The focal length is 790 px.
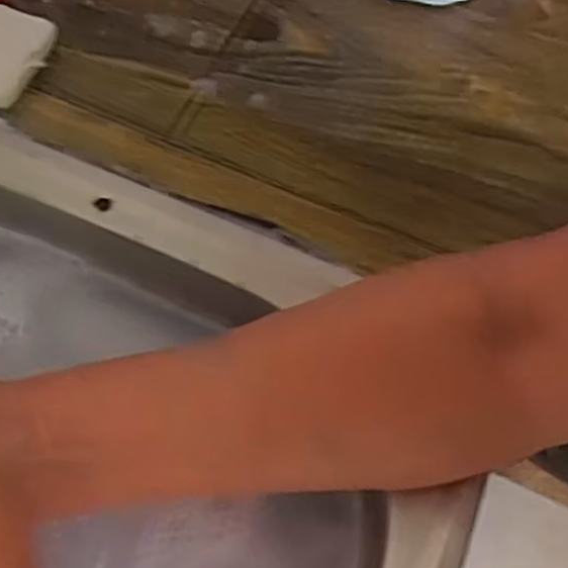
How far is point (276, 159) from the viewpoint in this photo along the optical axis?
1.339ft

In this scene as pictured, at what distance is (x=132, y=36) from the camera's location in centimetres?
43.6

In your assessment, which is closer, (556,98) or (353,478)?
(353,478)

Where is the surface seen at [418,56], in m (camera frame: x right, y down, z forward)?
(0.076, -0.129, 0.454)

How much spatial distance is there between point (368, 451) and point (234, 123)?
192 mm

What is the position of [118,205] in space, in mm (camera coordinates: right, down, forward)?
(-81, -38, 380)

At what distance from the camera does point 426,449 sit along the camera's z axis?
0.306 meters

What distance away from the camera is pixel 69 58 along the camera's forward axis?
421mm

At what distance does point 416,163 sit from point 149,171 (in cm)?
13.9

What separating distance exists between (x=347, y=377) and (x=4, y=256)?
20.7 centimetres

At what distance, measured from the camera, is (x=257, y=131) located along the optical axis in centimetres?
41.4

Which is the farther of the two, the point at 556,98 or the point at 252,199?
the point at 556,98

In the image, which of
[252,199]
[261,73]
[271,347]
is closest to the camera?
[271,347]

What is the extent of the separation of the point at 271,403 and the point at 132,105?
0.195 m

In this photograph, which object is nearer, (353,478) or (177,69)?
(353,478)

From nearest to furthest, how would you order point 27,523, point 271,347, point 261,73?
point 27,523 → point 271,347 → point 261,73

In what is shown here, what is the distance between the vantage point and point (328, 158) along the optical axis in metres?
0.413

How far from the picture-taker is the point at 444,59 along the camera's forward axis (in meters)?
0.457

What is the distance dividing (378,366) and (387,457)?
0.038 meters

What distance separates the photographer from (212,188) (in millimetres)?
391

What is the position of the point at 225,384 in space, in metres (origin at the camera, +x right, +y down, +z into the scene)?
(-0.022, 0.039, 0.302)

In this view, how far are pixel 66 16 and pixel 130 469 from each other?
266 mm

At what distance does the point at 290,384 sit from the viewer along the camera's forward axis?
0.301 metres
